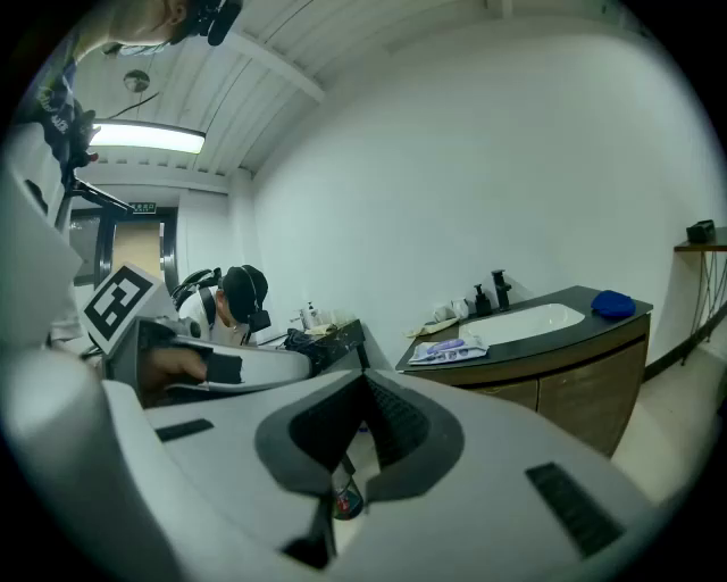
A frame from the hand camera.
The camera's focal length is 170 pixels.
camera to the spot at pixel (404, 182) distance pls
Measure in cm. 85 cm
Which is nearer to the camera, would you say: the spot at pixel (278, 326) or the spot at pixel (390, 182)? the spot at pixel (390, 182)
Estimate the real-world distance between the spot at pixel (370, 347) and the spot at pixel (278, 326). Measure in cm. 107 cm
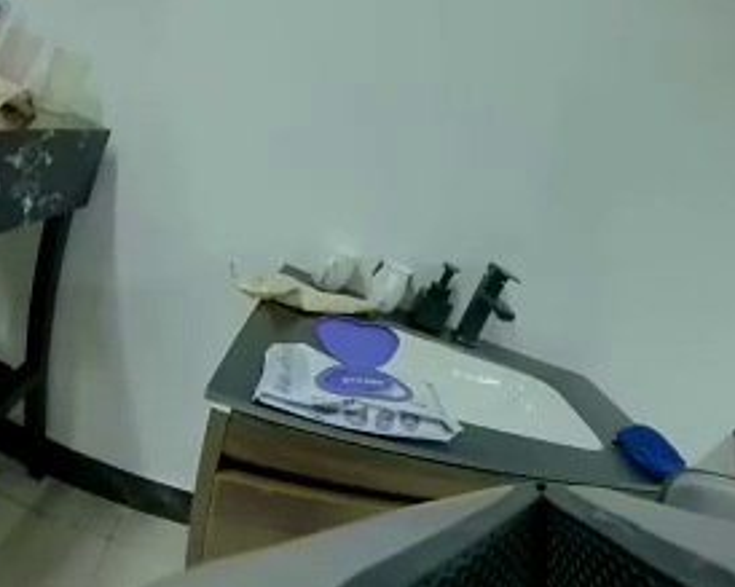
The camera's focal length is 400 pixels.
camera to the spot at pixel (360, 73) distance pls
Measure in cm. 73 cm
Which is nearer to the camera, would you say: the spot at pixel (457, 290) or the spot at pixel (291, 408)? the spot at pixel (291, 408)
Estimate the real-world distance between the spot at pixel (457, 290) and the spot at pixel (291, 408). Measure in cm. 54 cm
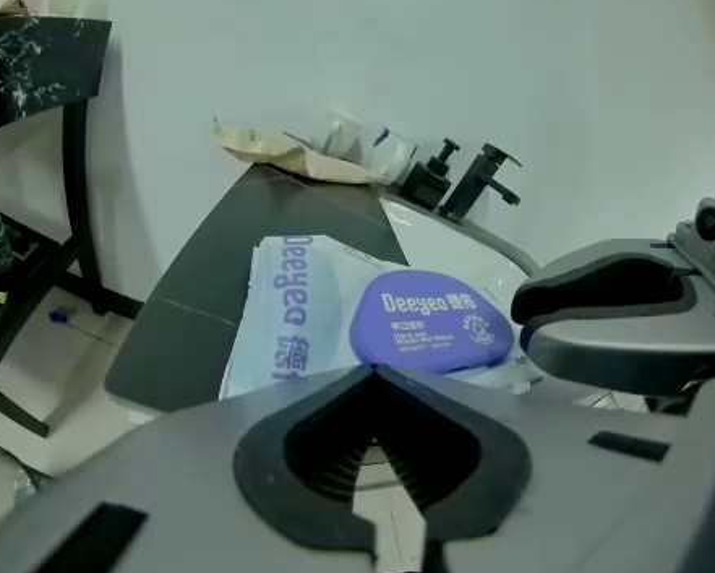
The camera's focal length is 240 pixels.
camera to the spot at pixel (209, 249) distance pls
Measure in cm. 14 cm
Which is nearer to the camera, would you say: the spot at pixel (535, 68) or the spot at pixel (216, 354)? the spot at pixel (216, 354)
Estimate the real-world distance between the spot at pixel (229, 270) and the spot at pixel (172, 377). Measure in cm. 7 cm
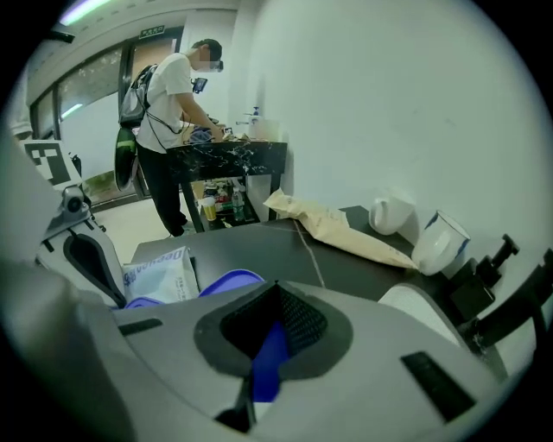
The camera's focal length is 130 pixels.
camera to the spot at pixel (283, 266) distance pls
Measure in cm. 15 cm
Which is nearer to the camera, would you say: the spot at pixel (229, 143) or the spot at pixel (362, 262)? the spot at pixel (362, 262)
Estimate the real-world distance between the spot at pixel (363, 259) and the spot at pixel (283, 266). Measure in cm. 12 cm
